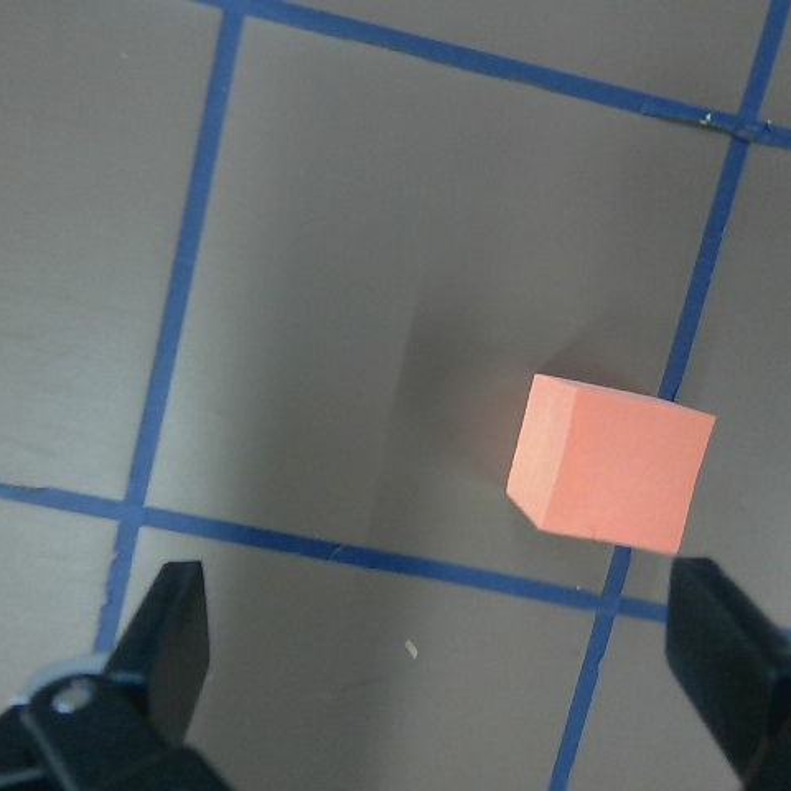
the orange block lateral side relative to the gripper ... Right
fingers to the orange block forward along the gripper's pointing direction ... 16.5 cm
